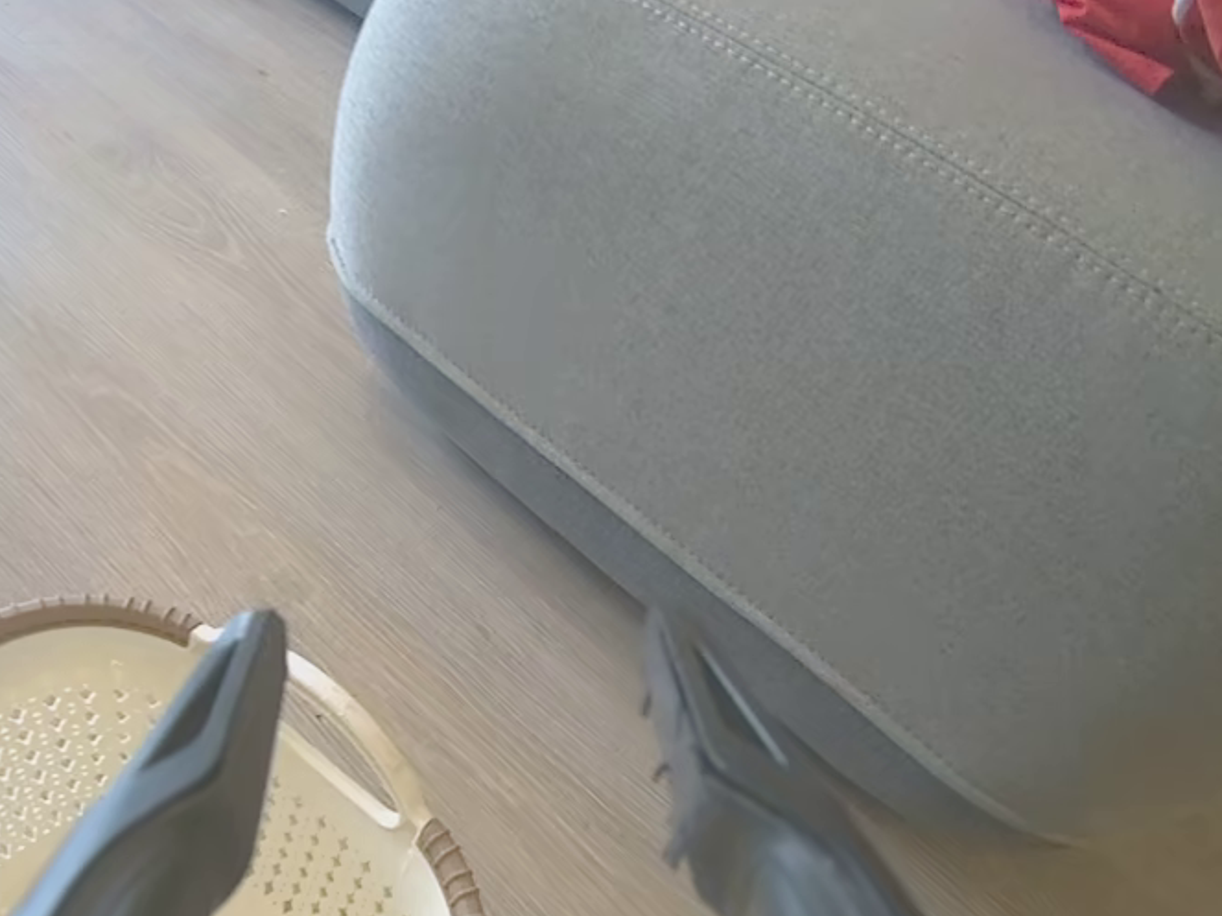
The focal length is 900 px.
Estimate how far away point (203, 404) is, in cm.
63.2
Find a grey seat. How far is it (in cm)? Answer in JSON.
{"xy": [990, 389], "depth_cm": 35.0}
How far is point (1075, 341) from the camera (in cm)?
33.1
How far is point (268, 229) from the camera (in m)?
0.78
